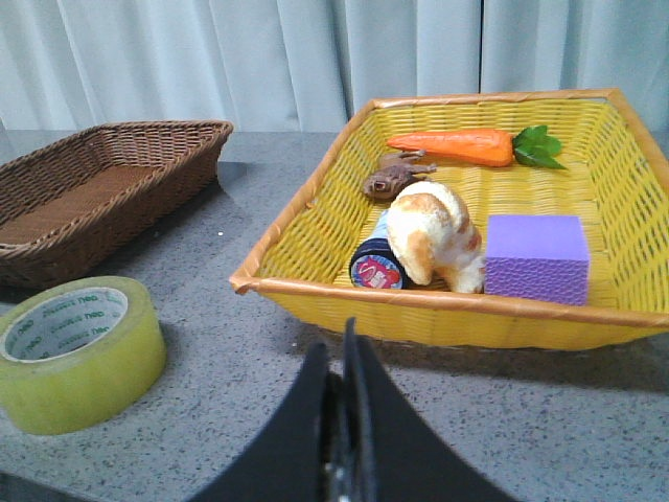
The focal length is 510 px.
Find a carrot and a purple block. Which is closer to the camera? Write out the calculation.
Carrot: pixel (486, 146), depth ~ 55.8 cm
Purple block: pixel (537, 256), depth ~ 31.9 cm
Comparison: 31.9 < 55.8
Answer: purple block
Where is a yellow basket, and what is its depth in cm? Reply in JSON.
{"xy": [614, 182], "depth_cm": 47.2}
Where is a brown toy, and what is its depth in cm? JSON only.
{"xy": [393, 177], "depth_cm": 52.5}
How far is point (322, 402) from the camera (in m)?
0.086
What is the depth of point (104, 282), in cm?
39.2
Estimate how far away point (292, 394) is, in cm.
8.9
